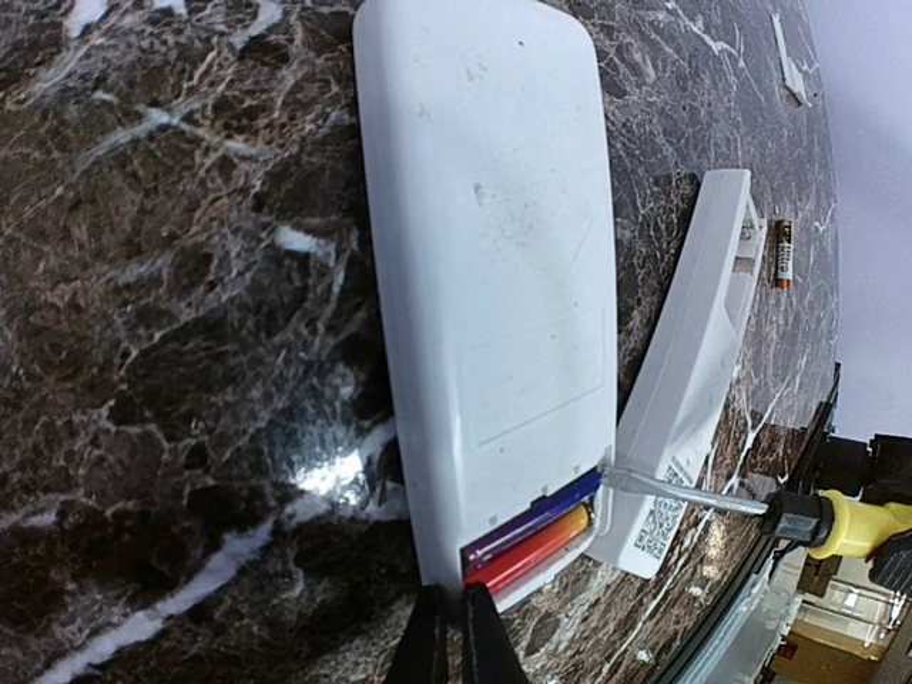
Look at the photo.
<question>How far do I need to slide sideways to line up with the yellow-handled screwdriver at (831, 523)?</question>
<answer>Roughly 3.9in to the right for the yellow-handled screwdriver at (831, 523).</answer>
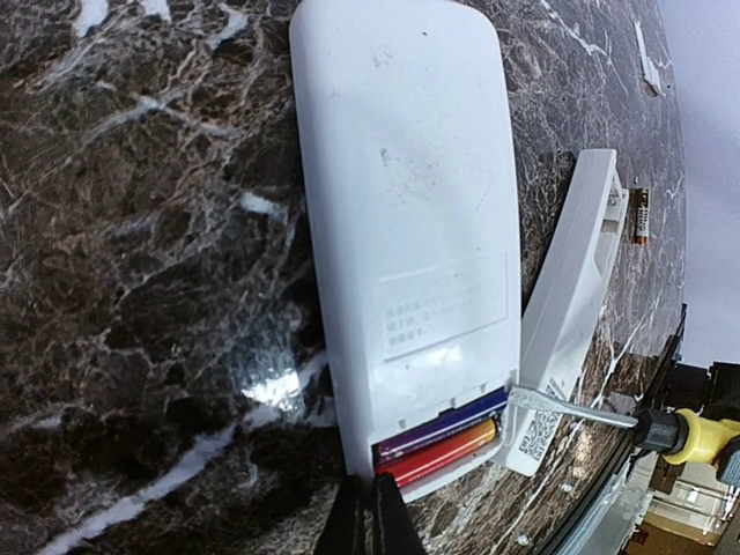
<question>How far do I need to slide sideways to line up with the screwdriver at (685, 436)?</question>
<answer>Roughly 4.0in to the right for the screwdriver at (685, 436).</answer>
